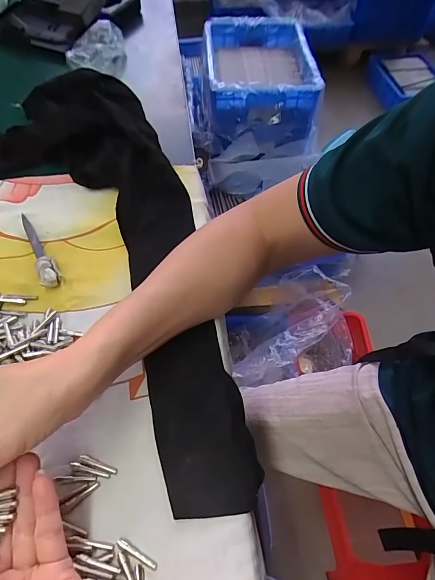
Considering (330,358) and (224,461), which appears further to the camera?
(330,358)

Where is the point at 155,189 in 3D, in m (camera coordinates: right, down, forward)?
(-0.069, -0.110, 0.400)

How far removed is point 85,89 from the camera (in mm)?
447

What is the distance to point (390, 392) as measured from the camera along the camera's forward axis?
1.493ft

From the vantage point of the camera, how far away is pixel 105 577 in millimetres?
219

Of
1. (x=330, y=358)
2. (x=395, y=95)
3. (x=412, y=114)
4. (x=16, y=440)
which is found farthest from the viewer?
(x=395, y=95)

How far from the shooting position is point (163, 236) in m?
0.36

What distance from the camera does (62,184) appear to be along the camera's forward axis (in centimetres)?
42.4

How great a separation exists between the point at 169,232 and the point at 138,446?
200 mm

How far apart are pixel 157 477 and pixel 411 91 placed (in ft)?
6.17

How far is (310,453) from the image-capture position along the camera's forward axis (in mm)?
504

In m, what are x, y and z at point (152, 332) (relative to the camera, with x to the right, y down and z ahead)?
(-0.047, 0.031, 0.260)

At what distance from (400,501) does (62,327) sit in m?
0.47

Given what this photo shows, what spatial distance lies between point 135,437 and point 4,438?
0.10 m

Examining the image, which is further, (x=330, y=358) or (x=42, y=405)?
(x=330, y=358)

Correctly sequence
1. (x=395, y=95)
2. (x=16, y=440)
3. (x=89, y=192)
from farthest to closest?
(x=395, y=95) > (x=89, y=192) > (x=16, y=440)

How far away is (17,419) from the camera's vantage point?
19.3 centimetres

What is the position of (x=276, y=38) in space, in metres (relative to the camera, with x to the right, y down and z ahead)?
(0.178, -0.754, 1.101)

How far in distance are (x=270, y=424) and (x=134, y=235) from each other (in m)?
0.35

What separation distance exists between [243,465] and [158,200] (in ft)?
0.91

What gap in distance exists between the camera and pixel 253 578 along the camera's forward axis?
22.4 centimetres

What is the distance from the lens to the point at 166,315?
26.4cm

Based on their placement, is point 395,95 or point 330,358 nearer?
point 330,358
